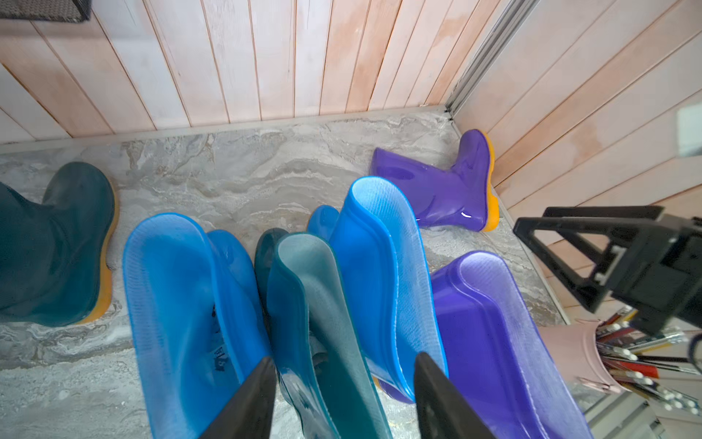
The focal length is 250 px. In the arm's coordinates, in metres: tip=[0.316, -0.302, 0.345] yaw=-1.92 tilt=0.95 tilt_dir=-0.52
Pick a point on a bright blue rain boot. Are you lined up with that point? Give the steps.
Bright blue rain boot: at (174, 255)
Spot straight below the gripper: (297, 357)
Gap right in the picture ≈ -0.103 m
Gap up in the picture ≈ 0.061 m
Picture right, in the arm's axes = (cos(yaw), sin(yaw)) = (cos(-1.92), sin(-1.92)) = (-0.342, -0.940)
Picture up, in the arm's axes = (-sin(yaw), cos(yaw)) = (0.940, -0.342)
Move = gap right · picture right + gap up · picture up = -0.103 · (-0.342, -0.940) + 0.061 · (0.940, -0.342) = (0.093, 0.076) m
Target = tip + move = (0.316, -0.302) + (0.093, 0.076) = (0.409, -0.226) m
Length of the move = √(0.093² + 0.076²) = 0.120 m
Lined up (within 0.02 m)? 0.120 ≥ 0.02, so no
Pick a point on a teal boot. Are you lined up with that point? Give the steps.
Teal boot: at (55, 235)
Spot straight below the gripper: (297, 357)
Gap right in the picture ≈ -0.323 m
Gap up in the picture ≈ 0.135 m
Picture right, in the arm's axes = (cos(yaw), sin(yaw)) = (cos(-1.92), sin(-1.92)) = (-0.342, -0.940)
Picture up, in the arm's axes = (-sin(yaw), cos(yaw)) = (0.940, -0.342)
Move = gap right · picture right + gap up · picture up = -0.323 · (-0.342, -0.940) + 0.135 · (0.940, -0.342) = (0.237, 0.257) m
Target = tip + move = (0.316, -0.302) + (0.237, 0.257) = (0.553, -0.045) m
Length of the move = √(0.237² + 0.257²) = 0.350 m
Lined up (within 0.02 m)? 0.350 ≥ 0.02, so no
